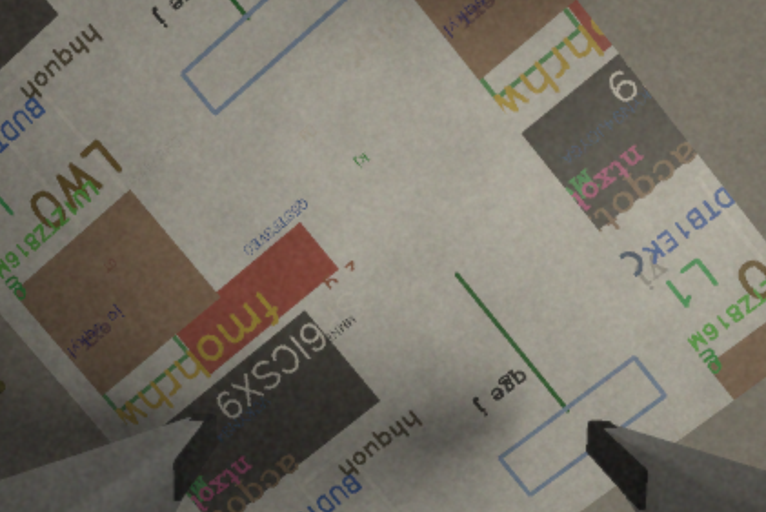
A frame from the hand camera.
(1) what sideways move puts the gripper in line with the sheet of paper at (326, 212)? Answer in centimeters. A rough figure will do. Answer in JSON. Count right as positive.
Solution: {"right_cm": -2}
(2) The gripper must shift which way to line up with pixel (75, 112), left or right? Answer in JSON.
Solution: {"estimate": "left"}
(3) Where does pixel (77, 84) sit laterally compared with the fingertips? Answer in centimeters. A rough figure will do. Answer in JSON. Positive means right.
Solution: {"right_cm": -10}
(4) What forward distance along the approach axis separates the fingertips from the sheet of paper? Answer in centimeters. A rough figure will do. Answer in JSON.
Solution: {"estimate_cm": 4}
